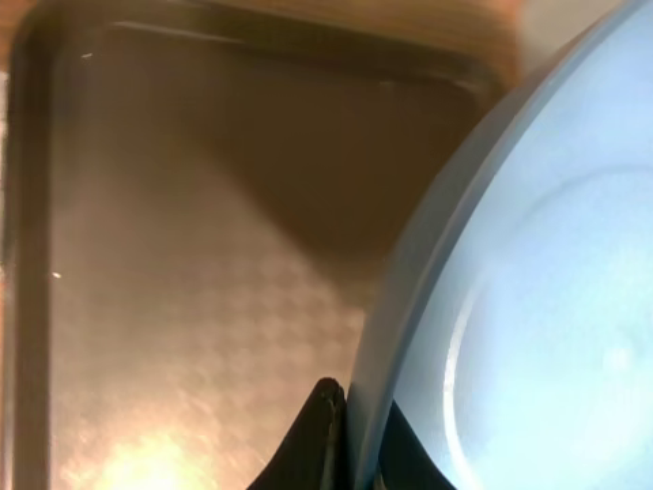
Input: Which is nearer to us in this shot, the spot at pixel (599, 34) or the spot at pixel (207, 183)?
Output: The spot at pixel (599, 34)
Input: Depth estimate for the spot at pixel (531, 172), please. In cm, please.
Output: Around 10.4 centimetres
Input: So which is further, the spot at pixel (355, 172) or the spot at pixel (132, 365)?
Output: The spot at pixel (355, 172)
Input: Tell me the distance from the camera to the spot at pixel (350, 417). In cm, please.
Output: Around 7.6 centimetres
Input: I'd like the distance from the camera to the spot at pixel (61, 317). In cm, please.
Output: Around 21.8 centimetres
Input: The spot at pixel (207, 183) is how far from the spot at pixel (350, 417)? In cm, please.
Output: Around 19.6 centimetres
